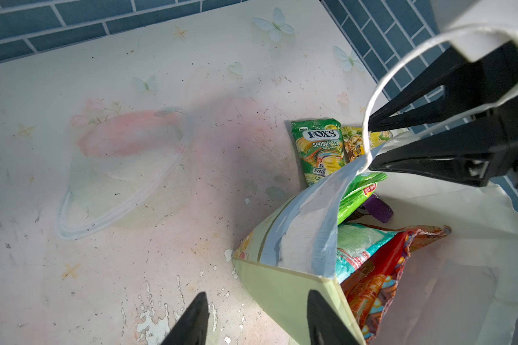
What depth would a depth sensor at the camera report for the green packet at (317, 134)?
43.5 cm, roughly.
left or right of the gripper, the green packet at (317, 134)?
I'm going with right.
